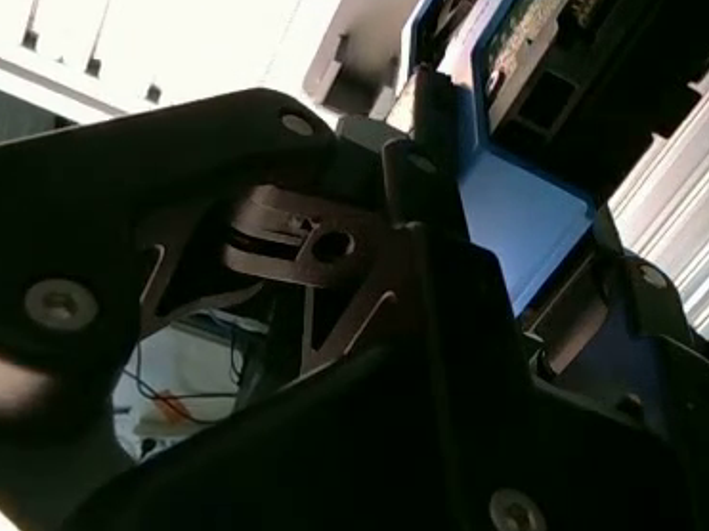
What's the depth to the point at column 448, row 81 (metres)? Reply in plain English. The distance between the lens and the point at column 448, row 81 is 0.160m.
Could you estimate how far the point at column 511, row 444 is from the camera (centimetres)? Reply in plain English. Looking through the camera, the point at column 511, row 444 is about 7.4cm away.
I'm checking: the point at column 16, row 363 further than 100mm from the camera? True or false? False.
